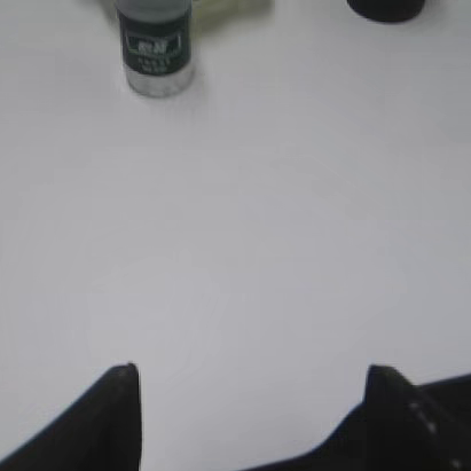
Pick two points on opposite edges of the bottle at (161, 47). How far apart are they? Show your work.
Physical span ~ 5.4 cm
Edge pixels: (123, 49), (191, 46)
Span in pixels = sqrt((191 - 123)**2 + (49 - 46)**2) = 68 px
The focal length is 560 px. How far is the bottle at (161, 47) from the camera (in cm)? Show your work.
Distance = focal length * physical span / span in pixels = 560 * 5.4 / 68 = 44.5 cm
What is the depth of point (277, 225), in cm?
41.9
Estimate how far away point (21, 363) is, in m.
0.351
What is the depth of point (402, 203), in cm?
43.5
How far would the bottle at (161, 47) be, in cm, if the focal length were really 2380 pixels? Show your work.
Distance = focal length * physical span / span in pixels = 2380 * 5.4 / 68 = 189.0 cm
